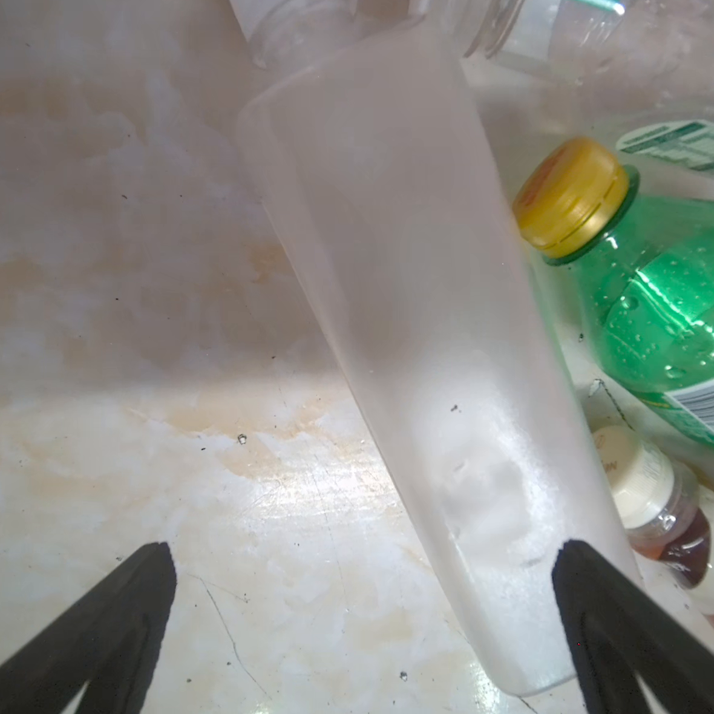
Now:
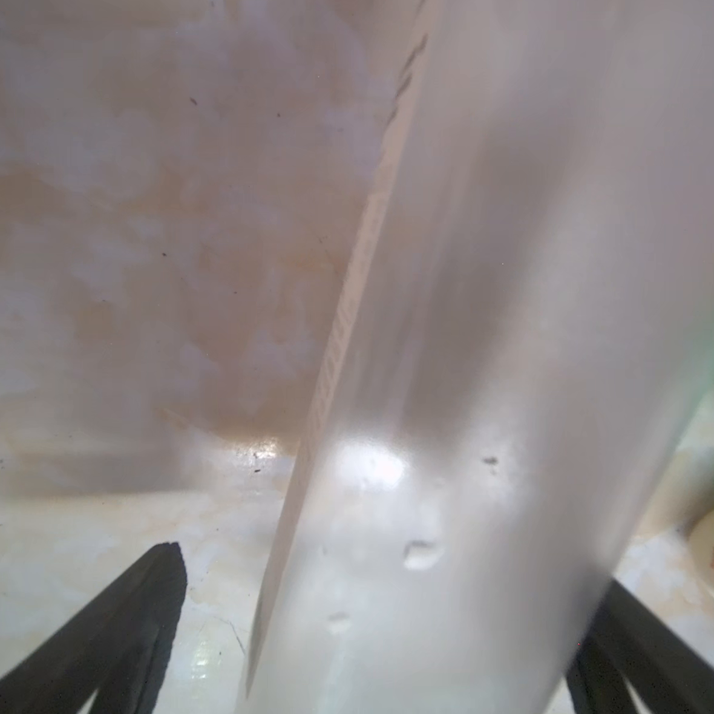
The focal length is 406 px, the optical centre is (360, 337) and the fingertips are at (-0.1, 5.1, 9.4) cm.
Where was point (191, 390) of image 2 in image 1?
[147, 392]
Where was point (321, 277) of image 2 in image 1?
[227, 298]
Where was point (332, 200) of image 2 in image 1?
[226, 244]
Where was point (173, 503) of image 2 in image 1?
[145, 481]
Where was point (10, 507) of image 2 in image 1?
[29, 496]
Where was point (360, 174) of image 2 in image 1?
[242, 224]
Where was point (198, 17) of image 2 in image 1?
[120, 145]
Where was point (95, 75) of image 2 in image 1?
[59, 191]
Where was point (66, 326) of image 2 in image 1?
[57, 356]
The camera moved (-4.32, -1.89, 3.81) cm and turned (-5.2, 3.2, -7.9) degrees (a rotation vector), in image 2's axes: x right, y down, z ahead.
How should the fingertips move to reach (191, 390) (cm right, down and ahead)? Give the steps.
Same point in image 1: (147, 392)
Lens distortion: small
Without the rotation = (147, 392) rotated by (5.2, -3.2, 7.9) degrees = (115, 324)
Parallax in x = 115 - 191 = -76 px
Pixels from centre = 115 - 360 = -245 px
Depth = (focal length × move right - pixels from centre × move ahead) / parallax = (406 × (-4.32) - (-245) × 3.81) / (-76) = (-1753.92 - (-933.45)) / (-76) = -820.47 / (-76) = 10.8 cm
Right of the camera = (x - centre x) × depth / focal length = (191 - 360) × 10.8 / 406 = -4.5 cm
Down from the camera = (y - centre y) × depth / focal length = (390 - 337) × 10.8 / 406 = 1.4 cm
From the fingertips = (right, down, depth) - fingertips = (-4.5, 1.4, 10.8) - (-0.1, 5.1, 9.4) = (-4.4, -3.7, 1.4) cm
Between the fingers? no
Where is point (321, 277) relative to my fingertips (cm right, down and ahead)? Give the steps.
Same point in image 1: (227, 298)
Lens distortion: small
Without the rotation = (227, 298) rotated by (5.2, -3.2, 7.9) degrees = (209, 239)
Parallax in x = 209 - 321 = -112 px
Pixels from centre = 209 - 360 = -151 px
Depth = (focal length × move right - pixels from centre × move ahead) / parallax = (406 × (-4.32) - (-151) × 3.81) / (-112) = (-1753.92 - (-575.31)) / (-112) = -1178.61 / (-112) = 10.5 cm
Right of the camera ≈ -1.0 cm
Down from the camera ≈ -1.4 cm
From the fingertips = (right, down, depth) - fingertips = (-1.0, -1.4, 10.5) - (-0.1, 5.1, 9.4) = (-0.9, -6.5, 1.1) cm
Between the fingers? no
